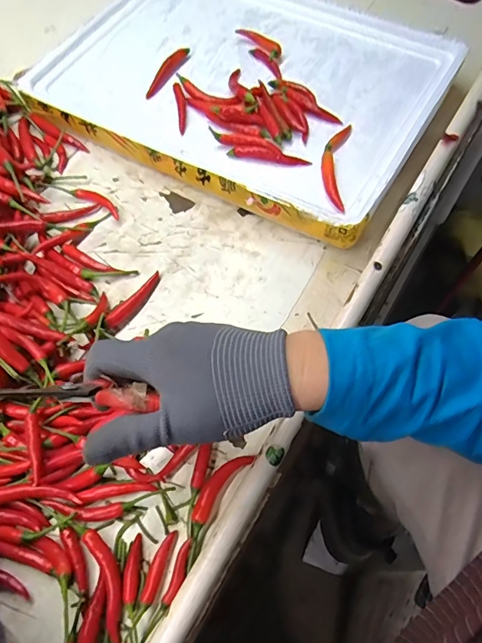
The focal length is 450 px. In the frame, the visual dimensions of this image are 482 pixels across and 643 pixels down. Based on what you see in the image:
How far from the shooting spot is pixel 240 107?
49.5 cm

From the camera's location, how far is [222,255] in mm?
445

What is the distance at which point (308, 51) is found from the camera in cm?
55.3

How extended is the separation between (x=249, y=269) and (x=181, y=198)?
113 mm

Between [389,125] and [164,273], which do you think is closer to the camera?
[164,273]

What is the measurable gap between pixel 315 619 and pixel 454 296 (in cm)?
97.0

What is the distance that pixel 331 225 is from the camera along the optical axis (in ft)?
1.350

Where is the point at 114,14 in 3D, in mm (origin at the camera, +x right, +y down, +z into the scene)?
(-147, -356, 595)

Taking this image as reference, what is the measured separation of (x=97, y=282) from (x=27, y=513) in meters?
0.209

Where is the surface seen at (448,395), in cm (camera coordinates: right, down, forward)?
(12.4, 4.5, 25.7)

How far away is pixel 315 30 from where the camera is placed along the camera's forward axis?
57.3cm

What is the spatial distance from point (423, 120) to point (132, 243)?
31.9 cm

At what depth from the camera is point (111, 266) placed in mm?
442

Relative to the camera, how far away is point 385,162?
0.448m

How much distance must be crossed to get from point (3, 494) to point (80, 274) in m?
0.199

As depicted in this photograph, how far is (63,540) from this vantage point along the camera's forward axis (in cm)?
31.0

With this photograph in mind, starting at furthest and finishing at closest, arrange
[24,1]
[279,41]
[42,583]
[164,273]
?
1. [24,1]
2. [279,41]
3. [164,273]
4. [42,583]

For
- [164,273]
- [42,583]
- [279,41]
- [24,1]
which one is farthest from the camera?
[24,1]

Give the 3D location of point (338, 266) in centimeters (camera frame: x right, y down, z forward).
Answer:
(9.3, -5.0, 43.1)

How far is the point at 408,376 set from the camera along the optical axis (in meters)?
0.251

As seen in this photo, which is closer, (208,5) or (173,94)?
(173,94)

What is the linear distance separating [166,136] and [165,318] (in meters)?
0.204

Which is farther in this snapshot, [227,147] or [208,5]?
[208,5]
